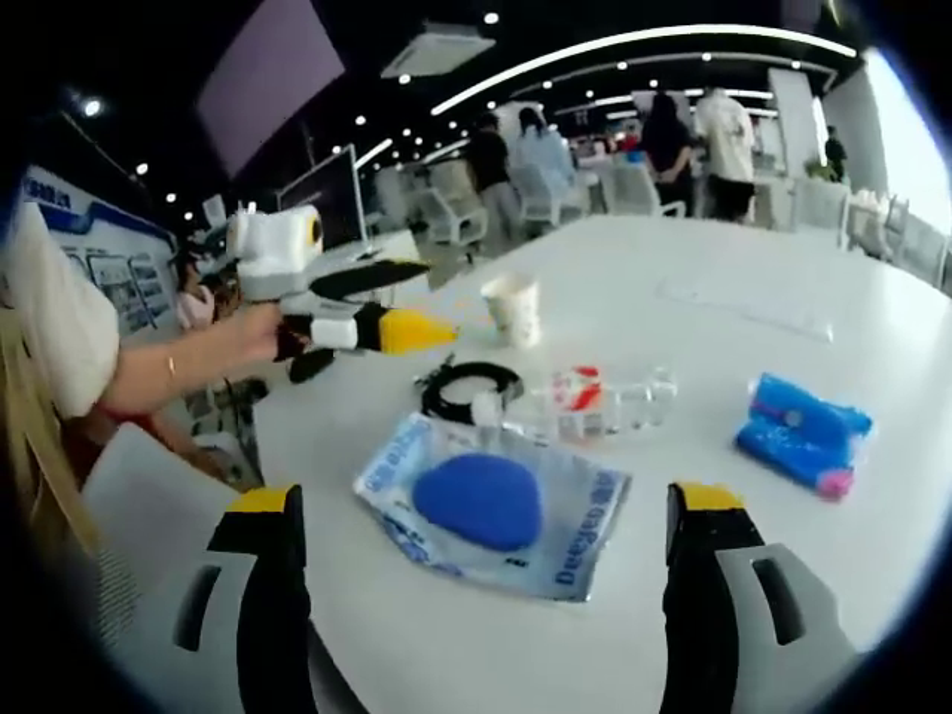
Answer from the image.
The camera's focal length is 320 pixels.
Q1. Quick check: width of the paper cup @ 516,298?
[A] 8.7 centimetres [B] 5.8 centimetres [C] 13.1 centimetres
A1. B

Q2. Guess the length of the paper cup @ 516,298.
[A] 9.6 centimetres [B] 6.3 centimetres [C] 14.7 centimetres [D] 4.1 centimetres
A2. A

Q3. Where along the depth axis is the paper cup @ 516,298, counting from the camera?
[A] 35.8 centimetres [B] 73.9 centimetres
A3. A

